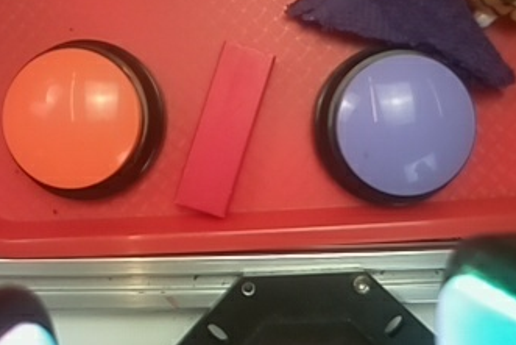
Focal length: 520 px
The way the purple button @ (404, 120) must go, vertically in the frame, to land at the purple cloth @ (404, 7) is up.
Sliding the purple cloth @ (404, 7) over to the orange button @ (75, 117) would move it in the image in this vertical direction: down.
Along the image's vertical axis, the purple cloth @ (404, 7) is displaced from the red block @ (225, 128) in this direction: up.
